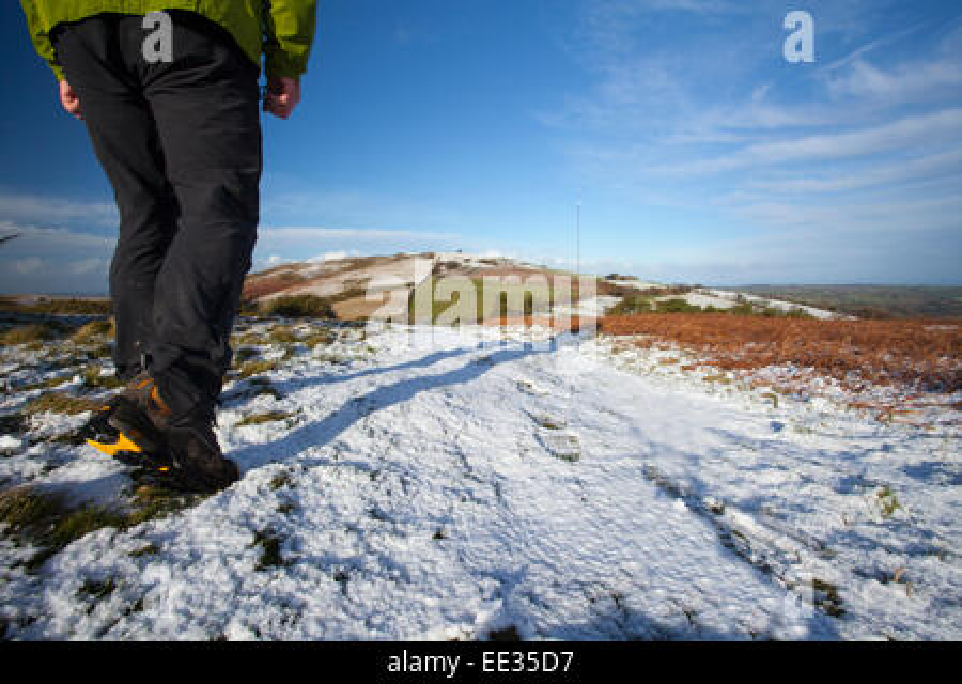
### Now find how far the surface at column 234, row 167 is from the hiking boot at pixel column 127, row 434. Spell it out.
Sixty centimetres.

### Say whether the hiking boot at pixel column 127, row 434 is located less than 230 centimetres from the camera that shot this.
Yep.

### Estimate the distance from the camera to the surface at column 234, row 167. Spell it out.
Ninety-six centimetres.

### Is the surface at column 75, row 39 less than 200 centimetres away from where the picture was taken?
Yep.

